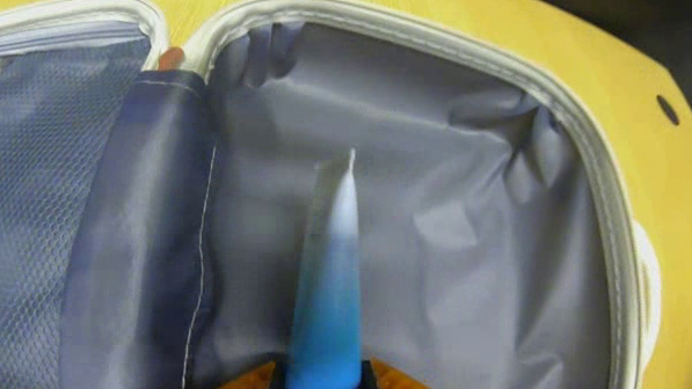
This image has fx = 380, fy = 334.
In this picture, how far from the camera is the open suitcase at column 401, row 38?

About 15.8 centimetres

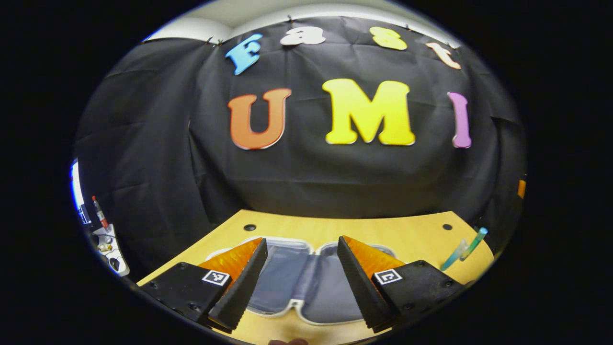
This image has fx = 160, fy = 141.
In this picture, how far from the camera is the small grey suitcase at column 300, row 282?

About 23.9 centimetres

